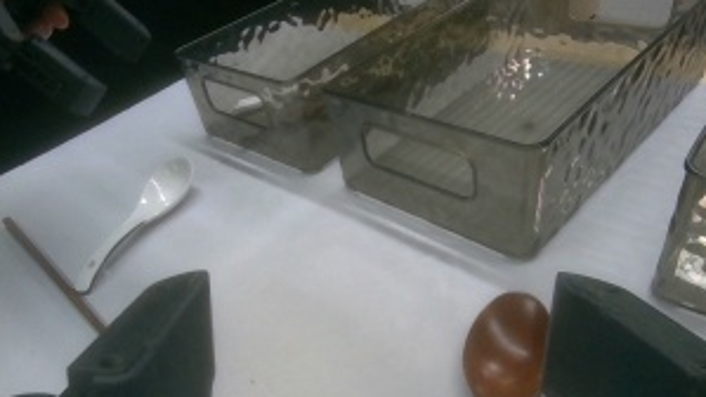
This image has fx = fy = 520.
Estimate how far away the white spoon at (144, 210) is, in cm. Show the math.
Real size ≈ 12.2 cm
Edges: (76, 279), (189, 165)
Size in pixels = √((189 - 76)² + (279 - 165)²) = 161 px
Distance = focal length · real size / size in pixels = 520 · 12.2 / 161 = 39.4 cm
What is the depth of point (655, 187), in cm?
31.7
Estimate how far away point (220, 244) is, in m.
0.36
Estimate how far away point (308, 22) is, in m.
0.52
